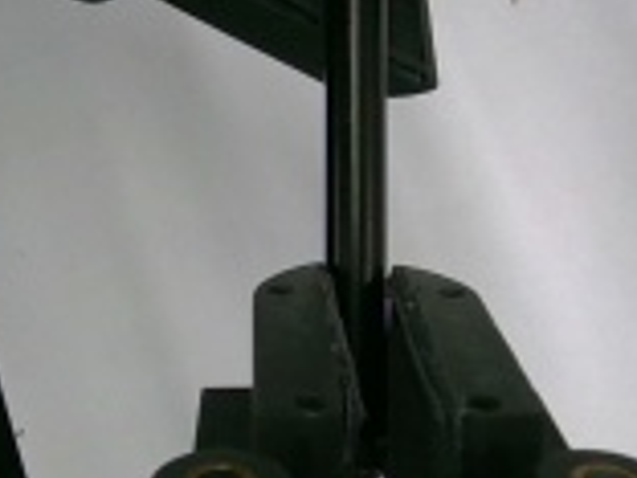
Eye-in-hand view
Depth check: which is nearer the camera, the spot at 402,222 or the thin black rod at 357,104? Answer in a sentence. I'd say the thin black rod at 357,104.
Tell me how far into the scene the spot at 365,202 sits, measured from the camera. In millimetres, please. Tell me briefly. Close to 90mm.
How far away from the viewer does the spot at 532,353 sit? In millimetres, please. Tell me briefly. Approximately 176mm.
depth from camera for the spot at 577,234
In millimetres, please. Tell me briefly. About 179mm from the camera.
